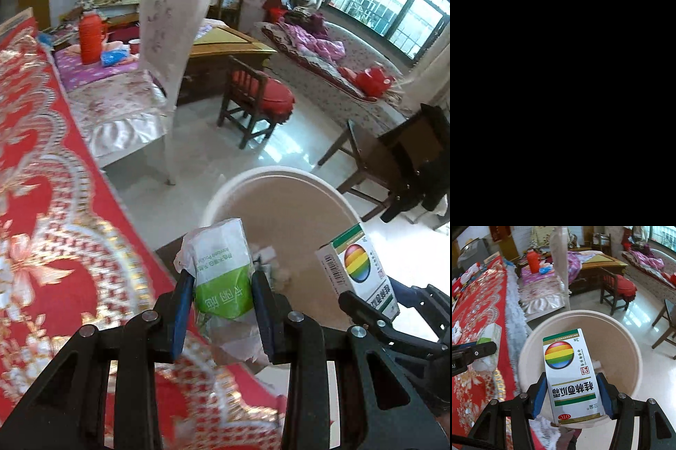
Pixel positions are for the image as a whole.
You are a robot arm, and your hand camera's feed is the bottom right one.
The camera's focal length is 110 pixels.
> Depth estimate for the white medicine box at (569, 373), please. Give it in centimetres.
10.7 centimetres.
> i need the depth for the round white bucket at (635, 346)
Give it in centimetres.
Maybe 20.8 centimetres.
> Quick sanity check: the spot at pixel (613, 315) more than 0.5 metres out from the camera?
yes
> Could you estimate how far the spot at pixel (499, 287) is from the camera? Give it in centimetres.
About 40.0 centimetres.
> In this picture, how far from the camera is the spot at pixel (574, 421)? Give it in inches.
Approximately 3.1 inches.
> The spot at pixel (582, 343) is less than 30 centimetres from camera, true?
yes
